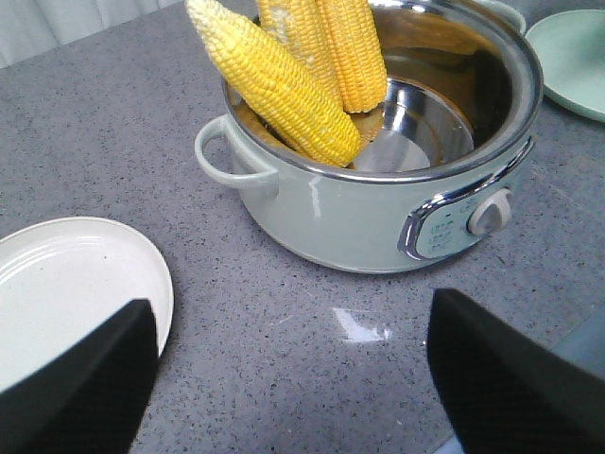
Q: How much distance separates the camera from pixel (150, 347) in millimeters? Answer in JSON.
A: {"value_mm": 110}
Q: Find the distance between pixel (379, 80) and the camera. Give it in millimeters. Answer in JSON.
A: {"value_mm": 414}
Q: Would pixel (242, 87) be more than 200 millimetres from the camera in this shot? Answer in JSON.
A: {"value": true}
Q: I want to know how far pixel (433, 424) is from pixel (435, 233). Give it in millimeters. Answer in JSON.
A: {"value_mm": 135}
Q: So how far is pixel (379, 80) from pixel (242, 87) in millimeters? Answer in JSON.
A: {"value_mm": 144}
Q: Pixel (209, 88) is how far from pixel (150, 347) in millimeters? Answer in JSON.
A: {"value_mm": 500}
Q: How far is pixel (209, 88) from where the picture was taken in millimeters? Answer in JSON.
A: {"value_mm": 573}
